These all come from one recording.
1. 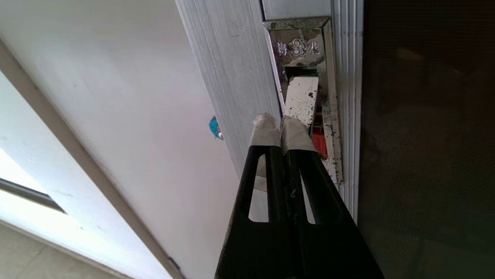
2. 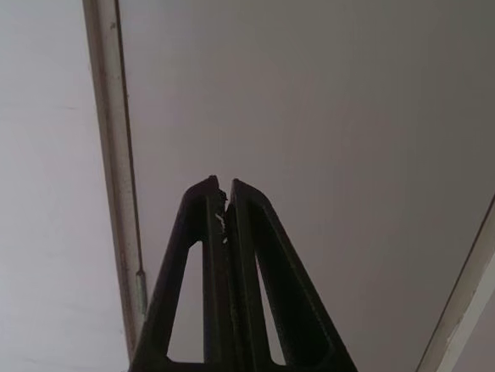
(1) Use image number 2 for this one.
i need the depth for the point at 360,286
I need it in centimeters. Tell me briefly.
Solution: The depth at the point at 360,286 is 90.6 cm.
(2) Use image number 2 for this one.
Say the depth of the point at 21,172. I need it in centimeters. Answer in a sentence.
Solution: In camera coordinates, the point at 21,172 has a depth of 78.9 cm.
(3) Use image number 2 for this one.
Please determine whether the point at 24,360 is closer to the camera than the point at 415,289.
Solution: No.
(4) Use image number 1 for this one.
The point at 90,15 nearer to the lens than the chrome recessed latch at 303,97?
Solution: No.
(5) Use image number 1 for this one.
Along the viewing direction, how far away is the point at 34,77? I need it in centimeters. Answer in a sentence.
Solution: By my estimate, the point at 34,77 is 70.4 cm from the camera.
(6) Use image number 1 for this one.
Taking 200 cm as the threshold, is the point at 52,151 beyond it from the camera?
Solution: No.
